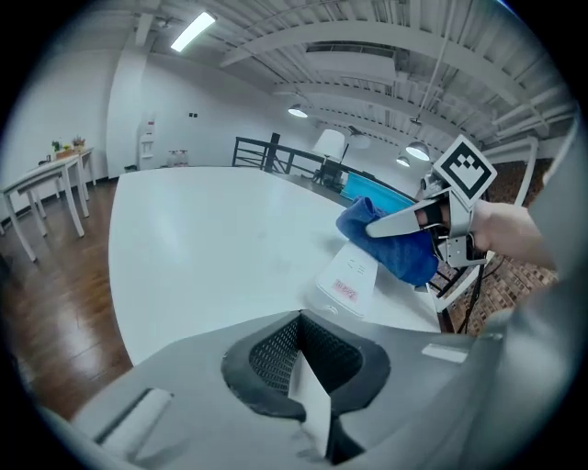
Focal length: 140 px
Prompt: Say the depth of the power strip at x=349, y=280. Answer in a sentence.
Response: Measured from the camera, the power strip at x=349, y=280 is 136 mm away.

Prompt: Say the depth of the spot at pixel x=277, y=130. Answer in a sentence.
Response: Measured from the camera, the spot at pixel x=277, y=130 is 3815 mm away.

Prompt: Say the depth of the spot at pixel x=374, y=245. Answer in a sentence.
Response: Measured from the camera, the spot at pixel x=374, y=245 is 183 mm away.

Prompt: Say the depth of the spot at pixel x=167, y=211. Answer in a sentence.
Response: Measured from the camera, the spot at pixel x=167, y=211 is 167 mm away.

